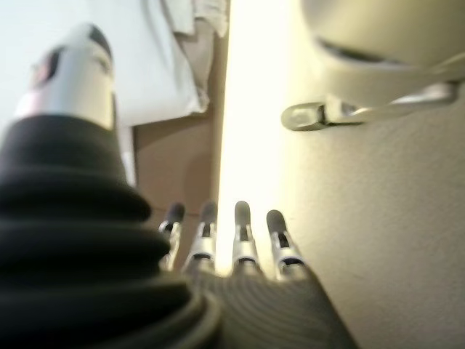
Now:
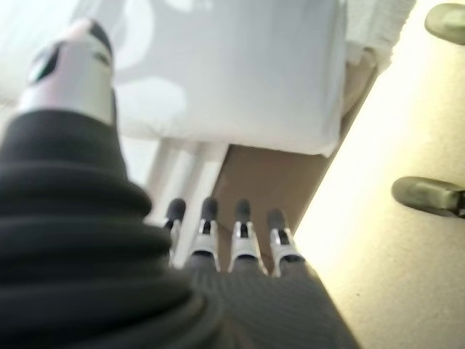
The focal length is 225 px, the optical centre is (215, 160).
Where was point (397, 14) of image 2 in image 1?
out of view
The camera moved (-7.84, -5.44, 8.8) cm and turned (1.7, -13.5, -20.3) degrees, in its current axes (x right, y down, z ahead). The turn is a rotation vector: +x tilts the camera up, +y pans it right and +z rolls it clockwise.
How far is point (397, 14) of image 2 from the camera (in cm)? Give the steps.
Same point in image 1: out of view, so can't triangulate
Depth ≈ 31.8 cm
